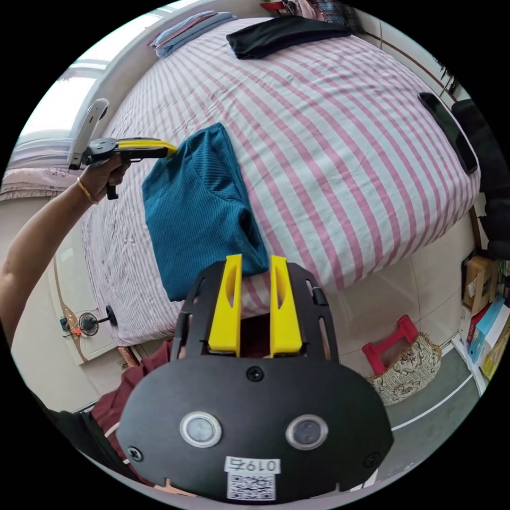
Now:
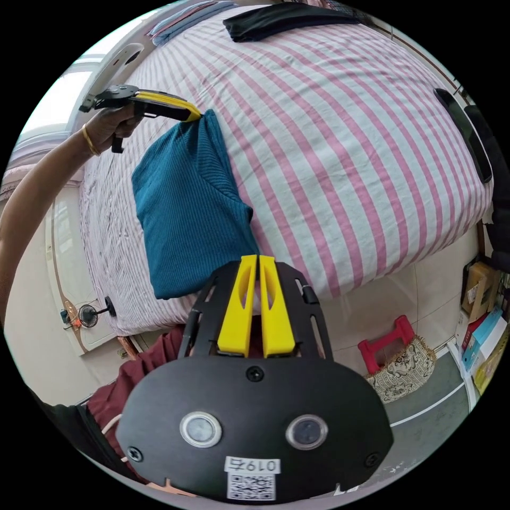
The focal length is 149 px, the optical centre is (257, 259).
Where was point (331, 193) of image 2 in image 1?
[330, 194]
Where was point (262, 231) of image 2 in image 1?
[271, 229]
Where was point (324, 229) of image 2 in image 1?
[326, 225]
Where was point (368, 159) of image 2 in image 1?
[360, 164]
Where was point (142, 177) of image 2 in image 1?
[153, 186]
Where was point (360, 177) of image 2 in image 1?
[354, 180]
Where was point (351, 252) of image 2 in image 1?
[351, 243]
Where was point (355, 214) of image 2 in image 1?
[351, 211]
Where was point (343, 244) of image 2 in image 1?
[344, 236]
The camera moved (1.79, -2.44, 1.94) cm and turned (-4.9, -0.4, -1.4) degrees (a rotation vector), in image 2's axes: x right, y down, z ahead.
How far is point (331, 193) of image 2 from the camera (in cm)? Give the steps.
Same point in image 1: (330, 194)
Lens distortion: too large to triangulate
Estimated depth ≈ 14.6 cm
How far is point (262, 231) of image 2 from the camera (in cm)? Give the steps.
Same point in image 1: (271, 229)
Lens distortion: small
Without the rotation = (271, 229) rotated by (4.9, 0.4, 1.4) degrees = (273, 216)
Shift in y = 216 - 231 = -15 px
Pixels from centre = 216 - 259 = -43 px
Depth = (focal length × move down - pixels from centre × move ahead) / shift = (149 × (-2.44) - (-43) × 1.94) / (-15) = (-363.56 - (-83.42)) / (-15) = -280.14 / (-15) = 18.7 cm
